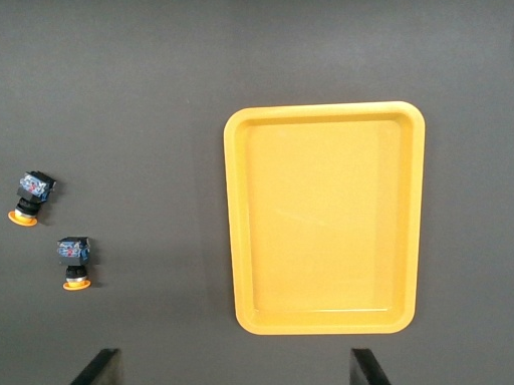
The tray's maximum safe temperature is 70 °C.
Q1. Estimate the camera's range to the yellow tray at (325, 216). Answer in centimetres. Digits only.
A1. 56.9

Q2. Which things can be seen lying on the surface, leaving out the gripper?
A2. a yellow tray and two small black-and-orange objects

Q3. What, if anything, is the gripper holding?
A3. nothing

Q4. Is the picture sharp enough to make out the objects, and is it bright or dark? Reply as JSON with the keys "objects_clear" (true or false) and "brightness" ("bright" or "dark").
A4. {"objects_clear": true, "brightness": "bright"}

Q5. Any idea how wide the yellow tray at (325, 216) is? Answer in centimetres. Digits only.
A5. 26.5

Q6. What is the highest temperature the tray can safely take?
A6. 70 °C

